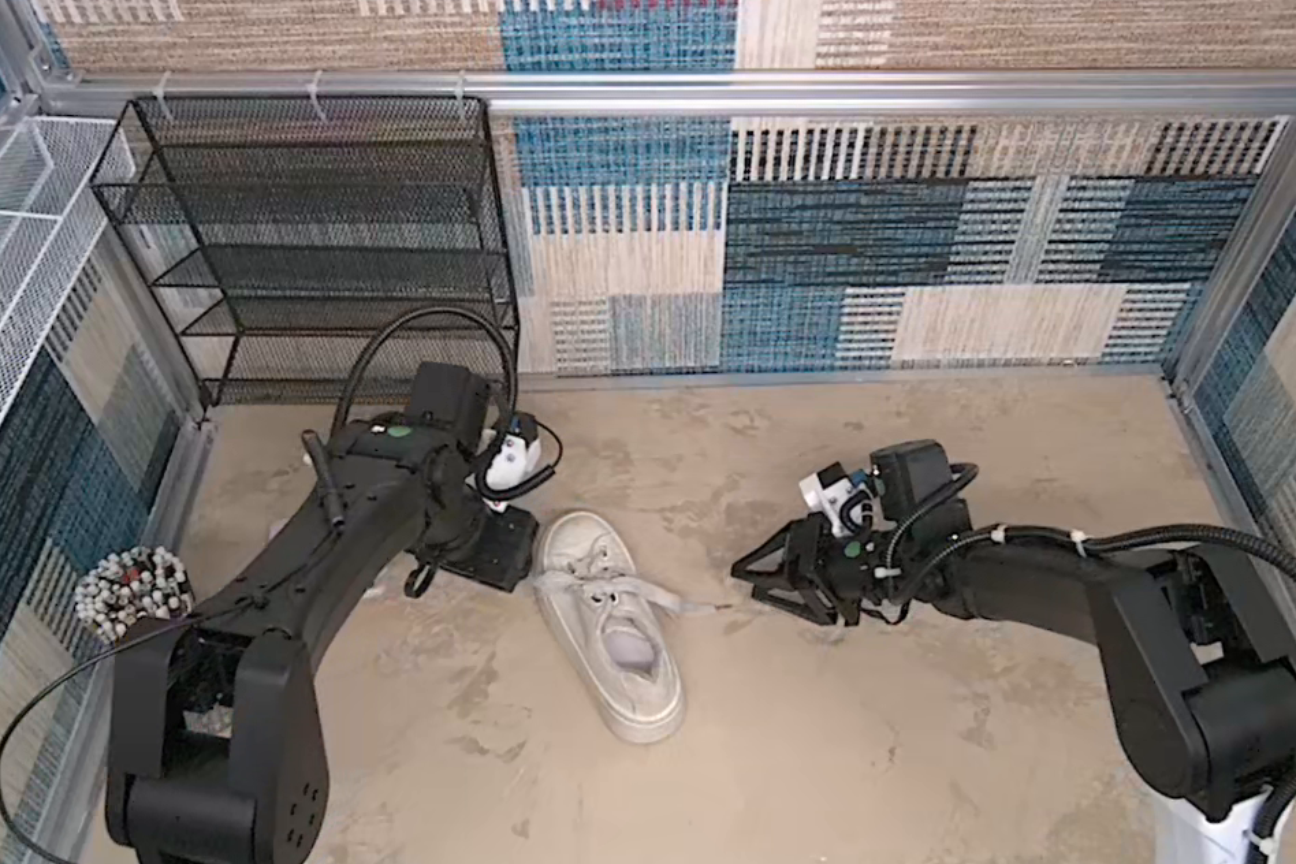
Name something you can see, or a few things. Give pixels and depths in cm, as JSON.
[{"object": "black mesh shelf rack", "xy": [302, 252], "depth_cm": 111.9}]
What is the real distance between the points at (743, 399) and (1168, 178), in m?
0.502
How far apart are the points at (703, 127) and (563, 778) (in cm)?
63.3
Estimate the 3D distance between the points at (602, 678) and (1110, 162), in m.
0.728
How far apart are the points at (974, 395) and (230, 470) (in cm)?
85.8
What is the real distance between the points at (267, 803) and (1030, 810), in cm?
66.5
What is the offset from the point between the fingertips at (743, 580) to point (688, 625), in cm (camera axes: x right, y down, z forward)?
-5.0, 4.8, 3.9
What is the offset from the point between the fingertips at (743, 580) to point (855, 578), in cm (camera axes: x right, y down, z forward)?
8.9, -1.0, -8.8
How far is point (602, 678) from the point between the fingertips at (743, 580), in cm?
16.5
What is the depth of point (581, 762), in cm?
94.3
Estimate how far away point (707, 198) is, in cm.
108.3
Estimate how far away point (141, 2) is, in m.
0.899
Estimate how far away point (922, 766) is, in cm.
92.6
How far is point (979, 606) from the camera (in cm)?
76.1
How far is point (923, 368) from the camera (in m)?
1.272
